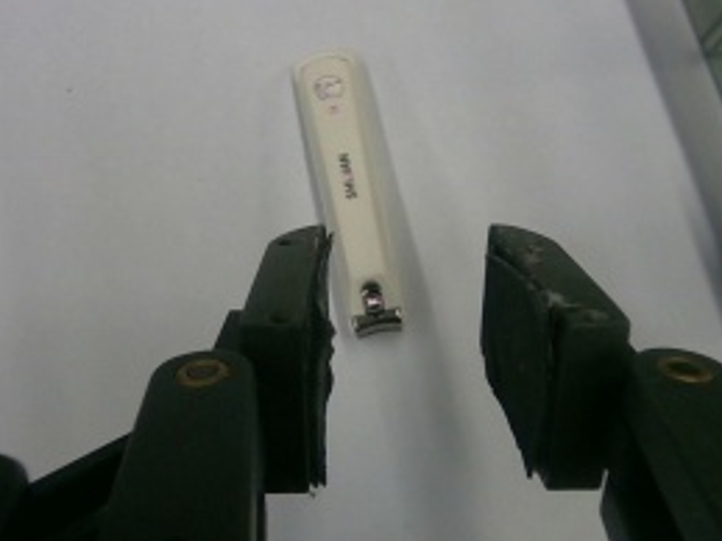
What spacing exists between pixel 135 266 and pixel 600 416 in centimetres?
11.3

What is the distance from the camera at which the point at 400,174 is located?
0.150 meters

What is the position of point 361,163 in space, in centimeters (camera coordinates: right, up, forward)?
(0.0, 2.4, 13.9)

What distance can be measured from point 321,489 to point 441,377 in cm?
3.7

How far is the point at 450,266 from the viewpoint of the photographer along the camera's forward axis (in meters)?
0.144

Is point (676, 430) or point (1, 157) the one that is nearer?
point (676, 430)

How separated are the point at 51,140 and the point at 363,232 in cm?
8.6

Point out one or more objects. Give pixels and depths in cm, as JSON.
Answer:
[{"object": "small white nail clipper", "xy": [349, 188], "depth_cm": 13.7}]

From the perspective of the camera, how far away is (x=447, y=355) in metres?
0.140

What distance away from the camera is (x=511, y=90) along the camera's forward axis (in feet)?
0.504

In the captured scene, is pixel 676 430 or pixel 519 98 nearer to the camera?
pixel 676 430

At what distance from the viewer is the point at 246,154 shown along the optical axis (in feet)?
0.501

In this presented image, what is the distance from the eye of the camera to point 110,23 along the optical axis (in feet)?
0.532

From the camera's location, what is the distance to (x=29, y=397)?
0.141m

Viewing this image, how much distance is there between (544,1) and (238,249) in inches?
4.00

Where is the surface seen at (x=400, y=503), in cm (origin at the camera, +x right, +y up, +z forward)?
(0.9, -5.2, 13.3)

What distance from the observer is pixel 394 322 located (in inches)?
5.39

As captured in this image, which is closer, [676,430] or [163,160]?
[676,430]
